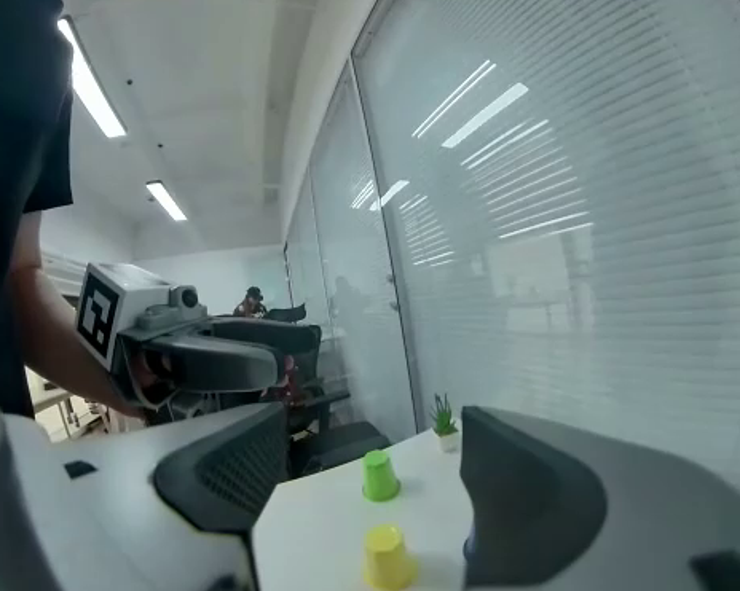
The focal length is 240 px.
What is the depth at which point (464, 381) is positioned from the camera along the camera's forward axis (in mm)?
641

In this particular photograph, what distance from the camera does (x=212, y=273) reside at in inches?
148.85

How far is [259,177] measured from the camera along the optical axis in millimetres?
3372

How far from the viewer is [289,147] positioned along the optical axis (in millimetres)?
2526

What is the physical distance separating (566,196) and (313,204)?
71.65 inches

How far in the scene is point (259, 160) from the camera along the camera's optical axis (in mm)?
2986

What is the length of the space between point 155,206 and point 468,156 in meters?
4.62

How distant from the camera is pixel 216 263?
381.2 centimetres

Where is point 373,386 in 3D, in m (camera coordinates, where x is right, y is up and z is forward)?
(0.022, -0.473, 1.208)

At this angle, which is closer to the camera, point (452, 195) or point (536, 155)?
point (536, 155)

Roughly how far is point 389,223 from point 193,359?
0.83 metres

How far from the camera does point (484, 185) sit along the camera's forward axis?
1.619ft

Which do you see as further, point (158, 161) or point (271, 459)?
point (158, 161)

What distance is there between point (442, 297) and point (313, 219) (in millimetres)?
1519

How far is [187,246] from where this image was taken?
11.993 feet

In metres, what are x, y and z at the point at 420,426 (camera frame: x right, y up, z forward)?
(0.196, -0.510, 0.863)

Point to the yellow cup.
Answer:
[386, 559]

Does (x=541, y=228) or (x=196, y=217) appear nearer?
(x=541, y=228)
